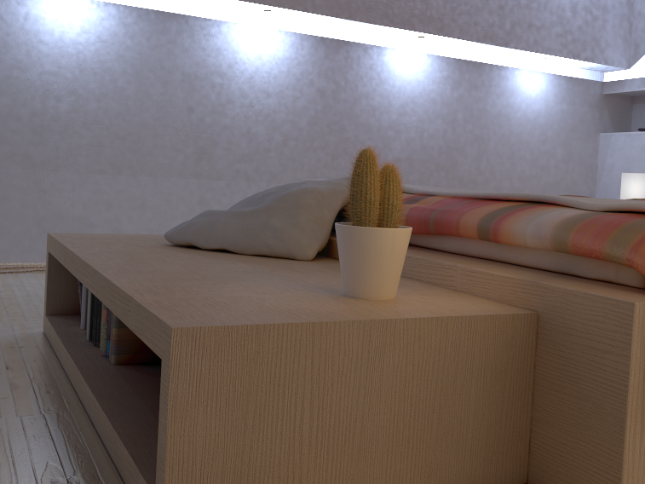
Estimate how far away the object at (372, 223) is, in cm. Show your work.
Edges: (392, 163), (357, 298)
Actual size ≈ 25.8 cm
Size in pixels = √((392 - 357)² + (298 - 163)²) = 139 px
Focal length ≈ 760 px
Distance from the camera = focal length × actual size / size in pixels = 760 × 25.8 / 139 = 141.1 cm
